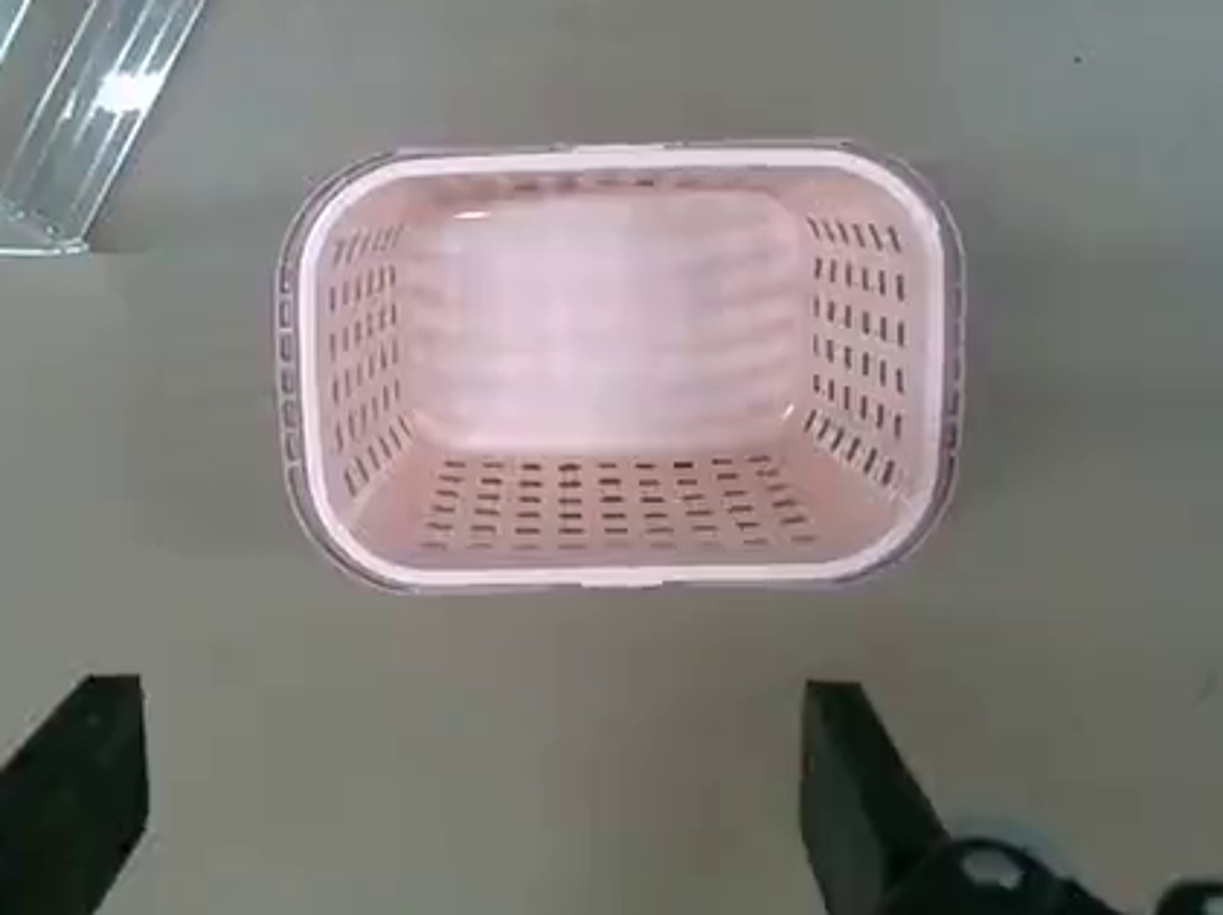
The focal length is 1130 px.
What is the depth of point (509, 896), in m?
0.722
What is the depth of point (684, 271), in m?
0.658
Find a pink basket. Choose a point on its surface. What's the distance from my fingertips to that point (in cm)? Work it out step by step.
Where the fingertips would meet: at (479, 698), depth ≈ 15.6 cm
Pink basket: at (596, 367), depth ≈ 66.7 cm
Ahead = object depth - fingertip depth = 66.7 - 15.6 = 51.1 cm
Right of the fingertips ≈ 4.2 cm
Down from the fingertips ≈ -3.0 cm
Total distance = √(ahead² + right² + down²) = √(51.1² + 4.2² + (-3.0)²) = 51.4 cm
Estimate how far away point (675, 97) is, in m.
0.650
